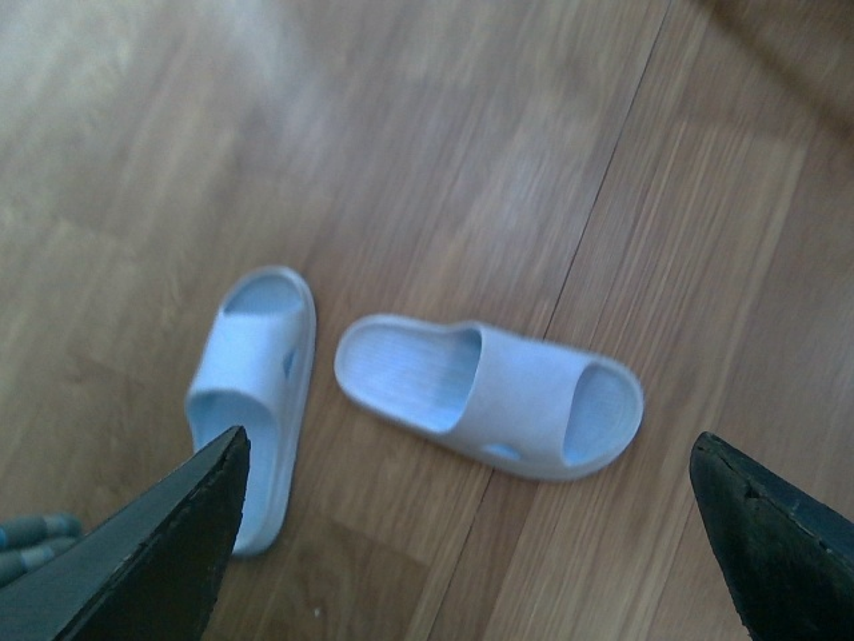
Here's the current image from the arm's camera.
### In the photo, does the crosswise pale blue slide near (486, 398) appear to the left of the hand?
no

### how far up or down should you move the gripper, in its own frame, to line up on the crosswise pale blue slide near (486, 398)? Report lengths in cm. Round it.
down 17 cm

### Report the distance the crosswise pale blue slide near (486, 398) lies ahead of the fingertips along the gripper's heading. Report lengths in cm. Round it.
24 cm

